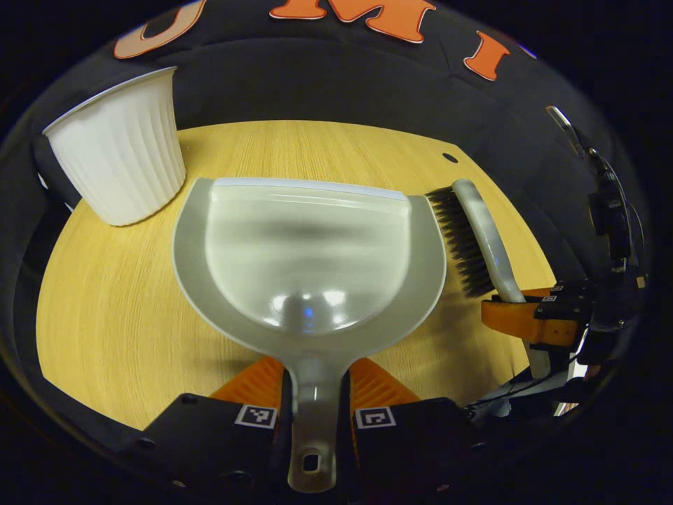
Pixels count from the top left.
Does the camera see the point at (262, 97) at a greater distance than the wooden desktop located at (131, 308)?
Yes.

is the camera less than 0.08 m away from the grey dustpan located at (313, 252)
No.

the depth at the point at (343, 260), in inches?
6.8

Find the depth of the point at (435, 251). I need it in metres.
0.163

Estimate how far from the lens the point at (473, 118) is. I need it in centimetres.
42.5

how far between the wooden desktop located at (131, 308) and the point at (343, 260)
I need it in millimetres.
200

